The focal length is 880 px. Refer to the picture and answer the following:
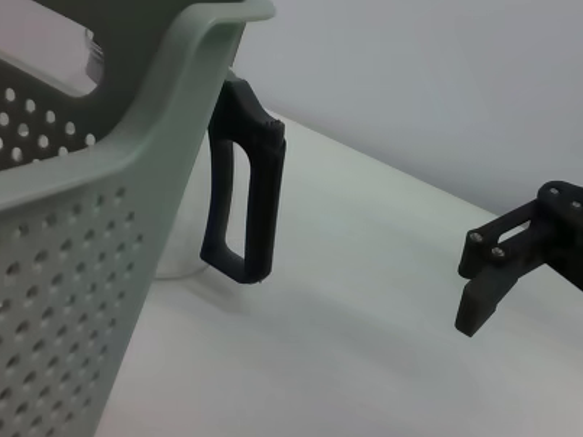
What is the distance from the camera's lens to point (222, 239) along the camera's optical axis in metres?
0.493

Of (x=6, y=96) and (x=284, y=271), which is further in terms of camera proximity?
(x=284, y=271)

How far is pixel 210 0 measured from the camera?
0.291 m

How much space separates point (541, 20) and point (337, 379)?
1.527 feet

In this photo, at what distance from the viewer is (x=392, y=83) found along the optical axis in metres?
0.858

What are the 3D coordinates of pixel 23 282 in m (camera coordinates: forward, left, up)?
(0.214, 0.064, -0.015)

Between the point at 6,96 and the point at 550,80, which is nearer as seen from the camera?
the point at 6,96

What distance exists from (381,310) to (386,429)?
0.128m

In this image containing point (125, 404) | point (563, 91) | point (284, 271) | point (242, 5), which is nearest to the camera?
point (242, 5)

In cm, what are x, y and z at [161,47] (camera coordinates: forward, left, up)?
(22.3, 3.3, 4.3)

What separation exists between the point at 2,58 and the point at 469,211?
54.2cm

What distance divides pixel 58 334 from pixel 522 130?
0.656 m

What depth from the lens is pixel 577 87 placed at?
79.9 centimetres

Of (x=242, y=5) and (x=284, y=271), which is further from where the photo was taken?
(x=284, y=271)

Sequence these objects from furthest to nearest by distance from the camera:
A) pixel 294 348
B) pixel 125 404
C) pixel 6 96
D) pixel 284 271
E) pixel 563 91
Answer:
pixel 563 91
pixel 284 271
pixel 294 348
pixel 125 404
pixel 6 96

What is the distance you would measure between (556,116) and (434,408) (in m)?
0.422

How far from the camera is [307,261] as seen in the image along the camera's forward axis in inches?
23.45

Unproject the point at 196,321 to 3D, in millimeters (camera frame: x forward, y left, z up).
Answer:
(476, 51, -56)

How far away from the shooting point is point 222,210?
1.599 ft

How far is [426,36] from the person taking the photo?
83.6 centimetres

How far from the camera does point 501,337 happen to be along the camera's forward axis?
1.928 ft

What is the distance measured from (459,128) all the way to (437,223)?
0.139m

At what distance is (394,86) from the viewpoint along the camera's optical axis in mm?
858
